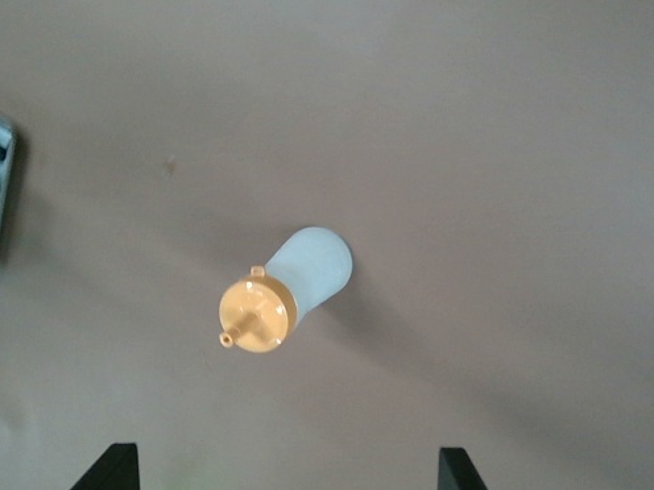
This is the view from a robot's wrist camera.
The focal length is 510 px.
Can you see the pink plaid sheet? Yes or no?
no
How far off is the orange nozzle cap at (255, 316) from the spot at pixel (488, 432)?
28.6 cm
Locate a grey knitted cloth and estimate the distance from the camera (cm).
I can't see the grey knitted cloth here.
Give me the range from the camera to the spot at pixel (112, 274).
58.6 cm
